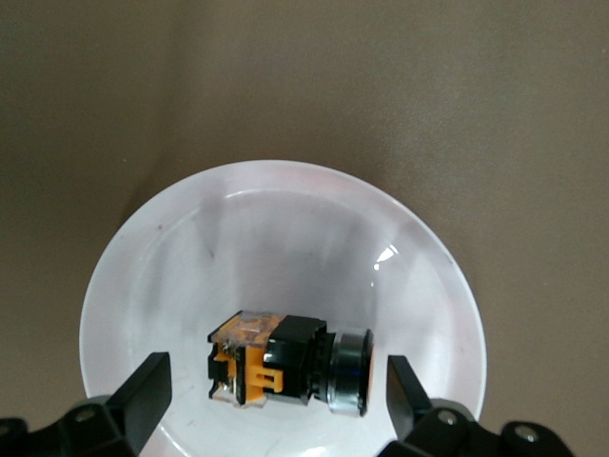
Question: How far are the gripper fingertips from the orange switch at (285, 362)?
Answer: Around 0.021 meters

